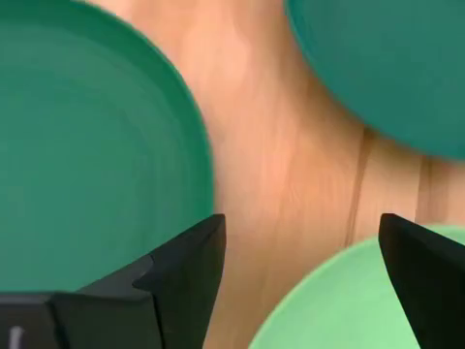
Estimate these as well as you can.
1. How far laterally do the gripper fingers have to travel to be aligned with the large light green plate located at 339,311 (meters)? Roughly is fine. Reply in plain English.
Lining my fingers up with the large light green plate located at 339,311 takes a sideways move of 0.03 meters to the right.
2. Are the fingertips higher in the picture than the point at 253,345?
Yes.
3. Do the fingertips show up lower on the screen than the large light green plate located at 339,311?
No.
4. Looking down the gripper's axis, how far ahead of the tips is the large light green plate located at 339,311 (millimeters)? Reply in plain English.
The approach depth from the fingertips to the large light green plate located at 339,311 is about 63 millimeters.
